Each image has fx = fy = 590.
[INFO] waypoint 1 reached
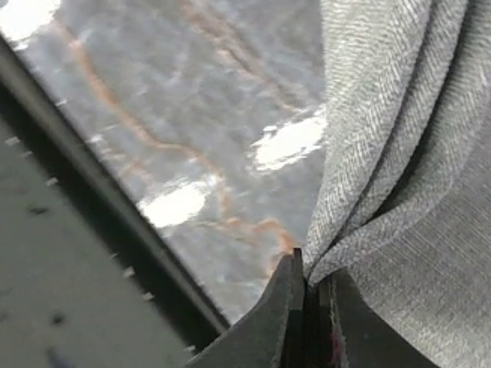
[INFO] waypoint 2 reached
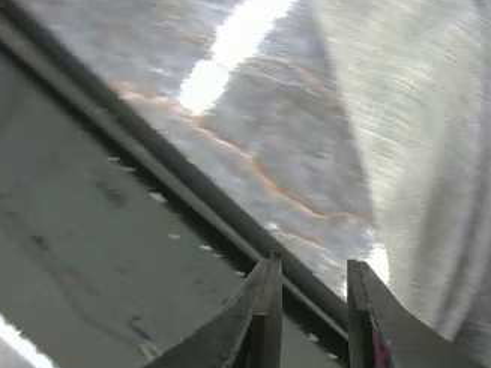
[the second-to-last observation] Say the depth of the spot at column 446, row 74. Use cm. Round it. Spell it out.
thirteen centimetres
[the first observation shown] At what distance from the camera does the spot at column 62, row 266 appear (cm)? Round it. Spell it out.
twenty-three centimetres
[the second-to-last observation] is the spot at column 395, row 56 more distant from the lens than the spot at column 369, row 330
yes
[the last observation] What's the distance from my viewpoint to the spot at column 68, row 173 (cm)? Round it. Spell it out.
twenty-seven centimetres
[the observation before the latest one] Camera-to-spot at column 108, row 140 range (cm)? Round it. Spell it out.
twenty centimetres
